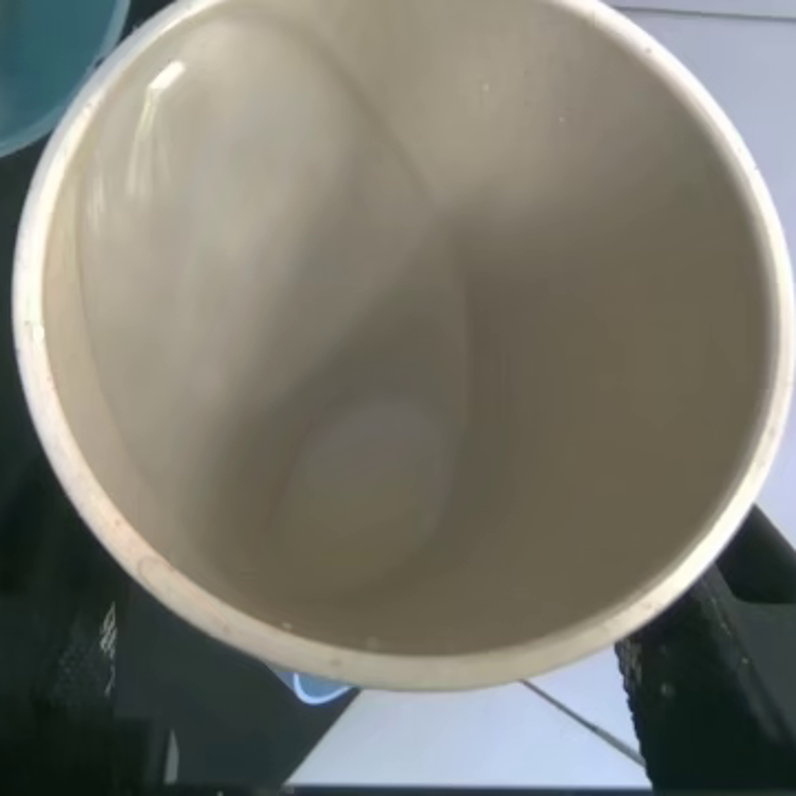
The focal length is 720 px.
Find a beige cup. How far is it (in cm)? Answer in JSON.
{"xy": [401, 330], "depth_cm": 12.9}
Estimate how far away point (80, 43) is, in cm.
13.0
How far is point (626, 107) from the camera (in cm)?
9.0
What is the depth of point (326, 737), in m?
0.570
